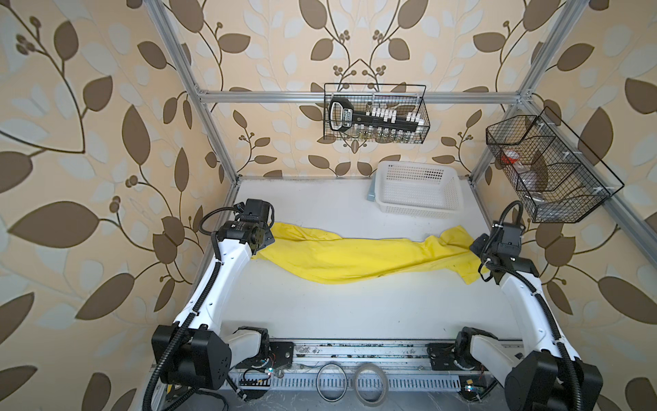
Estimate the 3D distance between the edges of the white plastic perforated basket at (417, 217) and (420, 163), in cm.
26.9
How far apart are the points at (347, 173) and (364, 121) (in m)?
0.416
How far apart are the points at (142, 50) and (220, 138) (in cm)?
42.2
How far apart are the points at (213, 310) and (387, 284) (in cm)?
58.6
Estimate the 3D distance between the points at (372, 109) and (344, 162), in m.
0.384
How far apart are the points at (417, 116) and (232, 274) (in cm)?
71.4
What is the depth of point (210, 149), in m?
1.089
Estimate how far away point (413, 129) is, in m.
0.863
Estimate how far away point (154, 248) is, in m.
0.749
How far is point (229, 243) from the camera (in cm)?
52.2
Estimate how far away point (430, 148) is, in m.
1.134
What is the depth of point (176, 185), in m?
0.847
